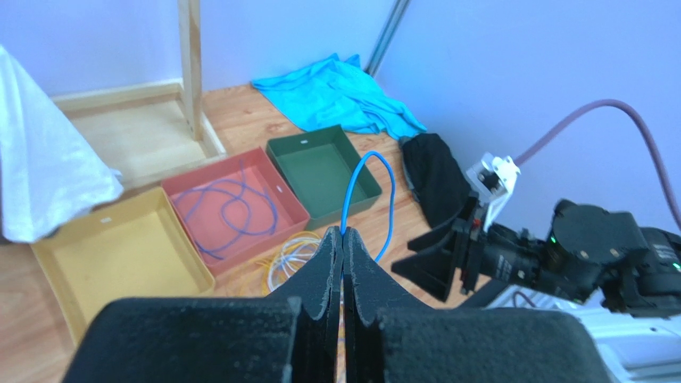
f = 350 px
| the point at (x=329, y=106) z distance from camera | 87.9cm |
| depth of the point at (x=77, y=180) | 39.7cm |
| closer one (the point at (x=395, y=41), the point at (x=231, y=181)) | the point at (x=231, y=181) |
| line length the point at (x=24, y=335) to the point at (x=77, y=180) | 25.7cm |
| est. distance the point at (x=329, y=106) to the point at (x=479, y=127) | 38.1cm |
